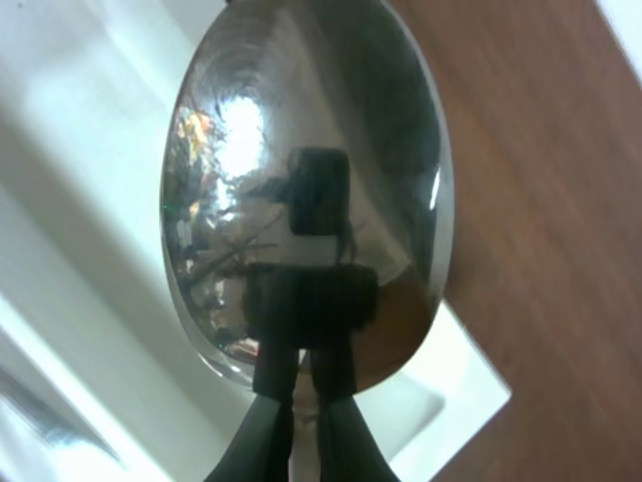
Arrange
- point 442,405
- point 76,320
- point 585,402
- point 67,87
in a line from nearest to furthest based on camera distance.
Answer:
1. point 76,320
2. point 67,87
3. point 442,405
4. point 585,402

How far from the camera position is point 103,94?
180 millimetres

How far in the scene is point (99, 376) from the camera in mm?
146

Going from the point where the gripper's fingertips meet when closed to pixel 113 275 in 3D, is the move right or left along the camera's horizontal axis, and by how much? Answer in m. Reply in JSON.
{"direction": "left", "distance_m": 0.083}

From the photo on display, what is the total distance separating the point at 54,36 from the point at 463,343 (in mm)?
237

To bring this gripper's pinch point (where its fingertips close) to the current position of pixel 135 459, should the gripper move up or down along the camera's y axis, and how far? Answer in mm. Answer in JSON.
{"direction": "down", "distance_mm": 41}

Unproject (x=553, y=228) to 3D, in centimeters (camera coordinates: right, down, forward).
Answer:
(13.1, -0.7, 25.0)

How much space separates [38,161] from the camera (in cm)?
17.2

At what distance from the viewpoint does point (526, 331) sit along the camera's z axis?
243 mm

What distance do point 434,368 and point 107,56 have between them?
0.211 meters

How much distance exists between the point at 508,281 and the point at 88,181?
215 millimetres

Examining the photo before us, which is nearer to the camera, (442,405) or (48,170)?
(48,170)

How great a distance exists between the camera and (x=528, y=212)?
9.67 inches

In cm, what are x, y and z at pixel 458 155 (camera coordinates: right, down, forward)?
(7.2, -4.5, 23.3)

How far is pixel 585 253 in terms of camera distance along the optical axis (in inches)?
10.11

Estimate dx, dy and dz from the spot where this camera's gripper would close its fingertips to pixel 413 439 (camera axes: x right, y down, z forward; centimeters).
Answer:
(5.1, 6.4, 12.3)

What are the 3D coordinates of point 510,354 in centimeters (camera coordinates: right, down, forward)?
(10.2, 6.1, 24.0)

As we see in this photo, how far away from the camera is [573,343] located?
25.2cm

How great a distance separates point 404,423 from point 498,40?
8.28 inches

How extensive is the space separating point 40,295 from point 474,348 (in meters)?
0.201

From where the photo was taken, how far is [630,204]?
0.267 m

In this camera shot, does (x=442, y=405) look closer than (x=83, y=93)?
No

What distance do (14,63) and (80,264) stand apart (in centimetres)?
8.7

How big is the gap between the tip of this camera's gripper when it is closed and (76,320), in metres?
0.103

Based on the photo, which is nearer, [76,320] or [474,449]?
[76,320]

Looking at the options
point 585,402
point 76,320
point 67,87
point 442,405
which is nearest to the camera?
point 76,320

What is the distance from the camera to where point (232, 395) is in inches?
7.53
